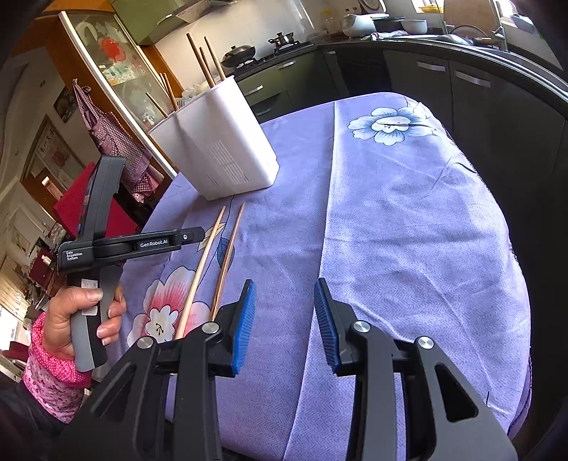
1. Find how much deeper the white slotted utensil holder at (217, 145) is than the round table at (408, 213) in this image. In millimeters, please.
69 millimeters
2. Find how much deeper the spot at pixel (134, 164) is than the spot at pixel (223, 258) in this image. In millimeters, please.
831 millimeters
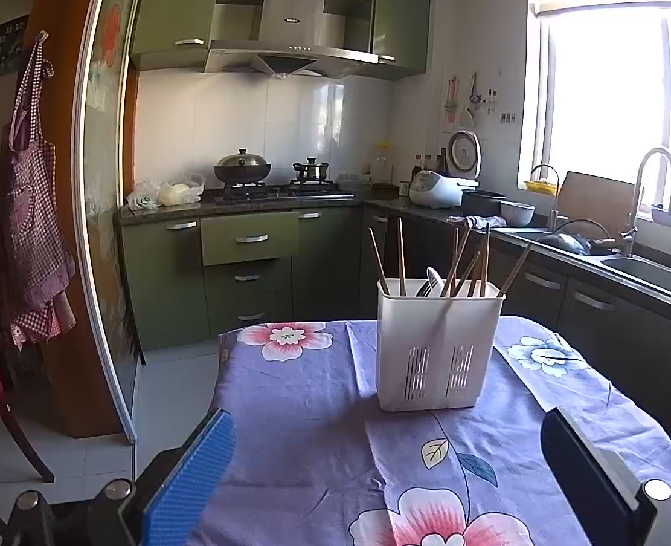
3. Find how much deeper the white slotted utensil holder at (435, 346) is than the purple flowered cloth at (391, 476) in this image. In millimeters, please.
72 millimeters
